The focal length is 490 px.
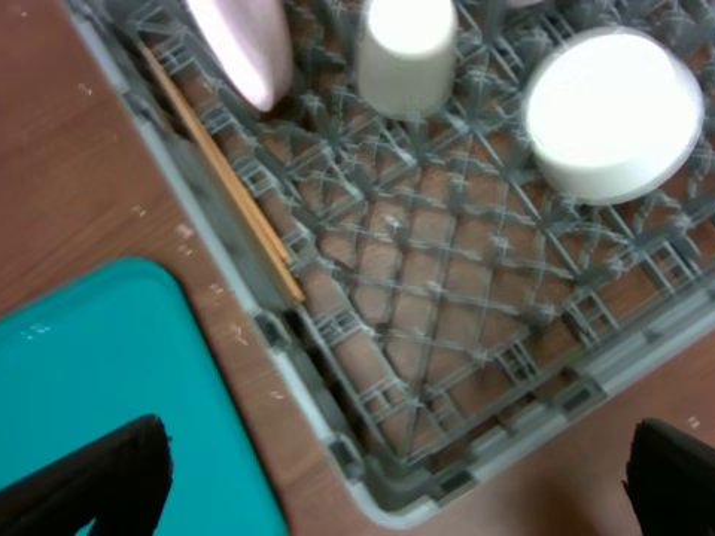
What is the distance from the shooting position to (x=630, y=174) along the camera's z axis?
30.2 centimetres

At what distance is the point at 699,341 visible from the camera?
36.4 cm

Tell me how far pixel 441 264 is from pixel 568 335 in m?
0.12

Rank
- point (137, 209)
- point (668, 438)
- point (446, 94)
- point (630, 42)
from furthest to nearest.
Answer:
point (137, 209)
point (446, 94)
point (630, 42)
point (668, 438)

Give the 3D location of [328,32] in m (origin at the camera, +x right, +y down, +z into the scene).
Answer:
(-0.025, -0.212, 0.434)

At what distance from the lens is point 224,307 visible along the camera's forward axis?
1.417ft

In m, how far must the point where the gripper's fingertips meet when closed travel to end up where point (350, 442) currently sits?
0.24

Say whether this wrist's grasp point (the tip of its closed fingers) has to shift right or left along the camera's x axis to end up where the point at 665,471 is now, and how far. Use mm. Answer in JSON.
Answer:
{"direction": "right", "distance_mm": 45}

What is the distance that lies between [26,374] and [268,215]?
0.26 m

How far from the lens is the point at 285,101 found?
42.9cm

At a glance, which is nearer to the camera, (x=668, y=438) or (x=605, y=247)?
(x=668, y=438)

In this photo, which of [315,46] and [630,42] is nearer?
[630,42]

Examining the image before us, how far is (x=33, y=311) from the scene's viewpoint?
447 millimetres

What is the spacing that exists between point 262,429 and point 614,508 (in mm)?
290

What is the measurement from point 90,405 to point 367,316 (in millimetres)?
256

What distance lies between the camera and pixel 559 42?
1.300 ft

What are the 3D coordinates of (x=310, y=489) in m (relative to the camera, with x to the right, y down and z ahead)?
(-0.038, 0.182, 0.402)

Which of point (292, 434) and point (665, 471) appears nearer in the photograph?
point (665, 471)

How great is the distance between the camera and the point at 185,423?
423 millimetres

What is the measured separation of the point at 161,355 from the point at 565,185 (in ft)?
1.18

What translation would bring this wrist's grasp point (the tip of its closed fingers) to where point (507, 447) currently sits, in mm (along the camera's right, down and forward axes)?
(84, 75, 193)

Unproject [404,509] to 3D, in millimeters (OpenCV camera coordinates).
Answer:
(29, 149, 296)

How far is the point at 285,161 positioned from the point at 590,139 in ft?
0.81

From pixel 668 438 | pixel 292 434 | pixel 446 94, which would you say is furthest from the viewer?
pixel 292 434

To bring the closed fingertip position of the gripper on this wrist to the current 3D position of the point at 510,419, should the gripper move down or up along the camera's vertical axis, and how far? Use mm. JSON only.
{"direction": "down", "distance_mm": 71}

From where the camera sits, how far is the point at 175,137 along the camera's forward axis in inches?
15.00

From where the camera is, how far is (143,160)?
46.1 cm
